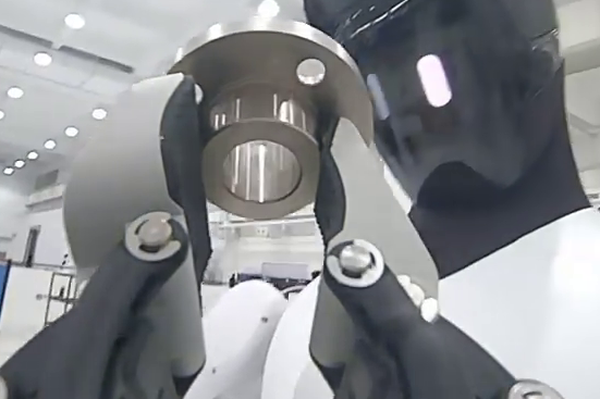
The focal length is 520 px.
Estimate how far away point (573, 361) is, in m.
0.258
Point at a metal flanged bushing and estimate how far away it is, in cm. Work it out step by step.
Pixel: (273, 79)
Endpoints: (251, 20), (305, 205)
Size in pixels = sqrt((305 - 251)^2 + (205 - 20)^2) = 193 px
Real size: about 4.9 cm
Distance = focal length * real size / size in pixels = 520 * 4.9 / 193 = 13.2 cm
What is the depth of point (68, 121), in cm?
737.8
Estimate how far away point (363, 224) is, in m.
0.097
